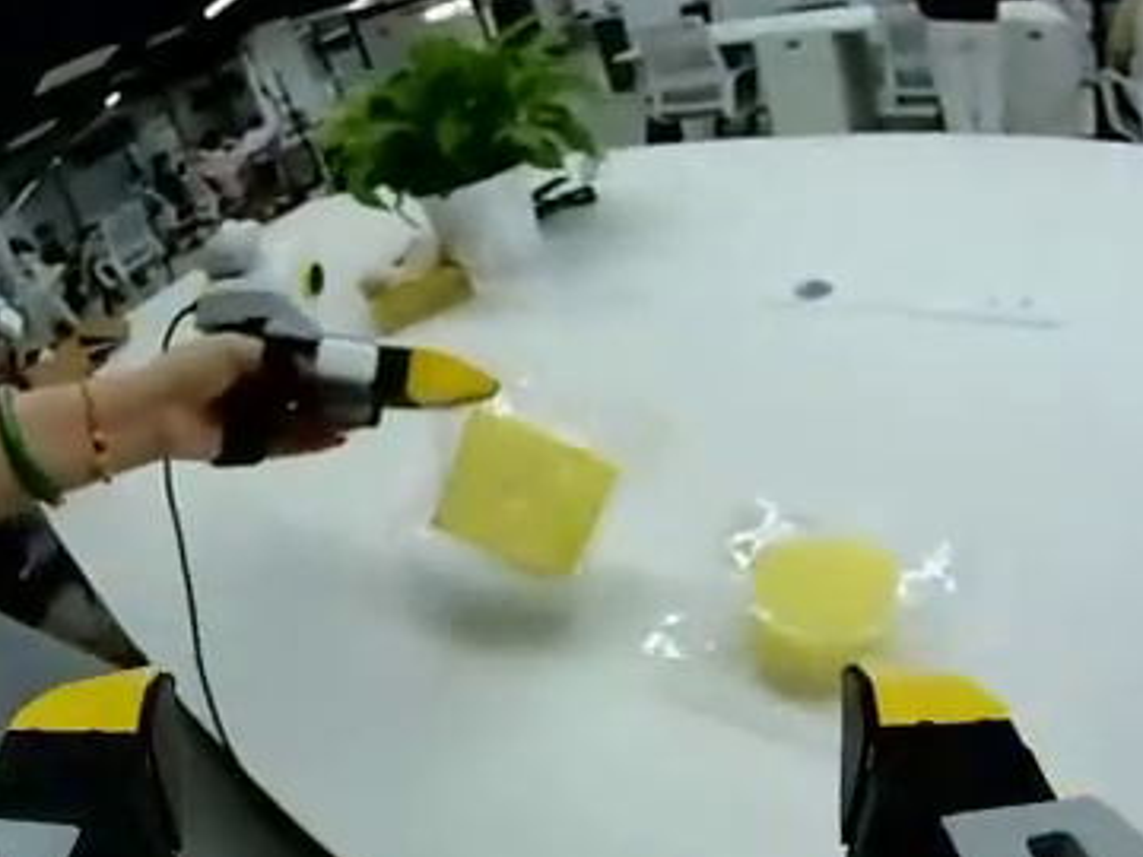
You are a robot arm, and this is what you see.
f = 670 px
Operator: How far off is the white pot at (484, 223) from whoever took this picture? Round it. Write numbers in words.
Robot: Eighty-three centimetres.
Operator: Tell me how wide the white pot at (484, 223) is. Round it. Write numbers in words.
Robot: Thirteen centimetres.
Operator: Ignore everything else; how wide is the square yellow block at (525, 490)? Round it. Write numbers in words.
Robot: Eight centimetres.
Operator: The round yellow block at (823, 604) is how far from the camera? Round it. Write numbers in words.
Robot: Twenty-eight centimetres.
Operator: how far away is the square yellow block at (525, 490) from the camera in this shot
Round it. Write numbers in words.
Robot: Thirty-five centimetres.
